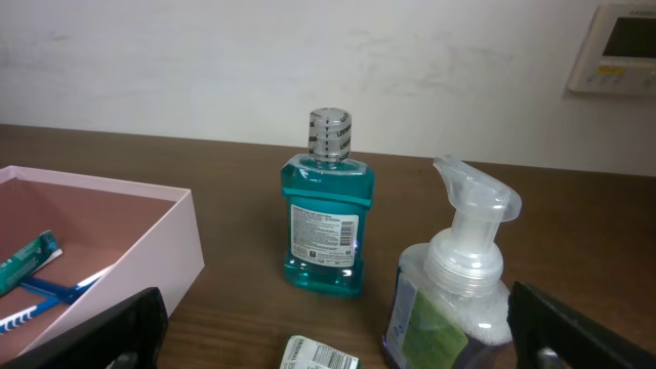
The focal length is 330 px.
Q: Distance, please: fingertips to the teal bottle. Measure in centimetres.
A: 16.6 cm
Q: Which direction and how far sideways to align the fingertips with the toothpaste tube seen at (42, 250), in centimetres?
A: 28.1 cm to the left
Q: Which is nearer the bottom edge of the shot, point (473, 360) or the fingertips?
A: point (473, 360)
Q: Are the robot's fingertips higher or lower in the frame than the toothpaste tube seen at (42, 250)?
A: lower
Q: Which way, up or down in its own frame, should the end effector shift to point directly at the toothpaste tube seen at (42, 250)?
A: down
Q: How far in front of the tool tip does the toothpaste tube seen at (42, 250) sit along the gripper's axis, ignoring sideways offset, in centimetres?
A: 19.5 cm
